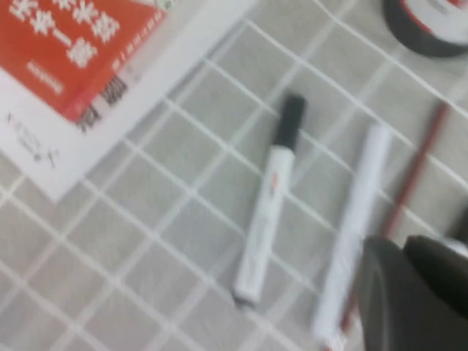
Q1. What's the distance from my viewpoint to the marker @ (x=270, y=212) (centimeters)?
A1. 29.5cm

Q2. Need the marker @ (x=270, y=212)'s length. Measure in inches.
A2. 5.6in

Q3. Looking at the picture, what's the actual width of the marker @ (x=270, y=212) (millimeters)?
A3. 18mm

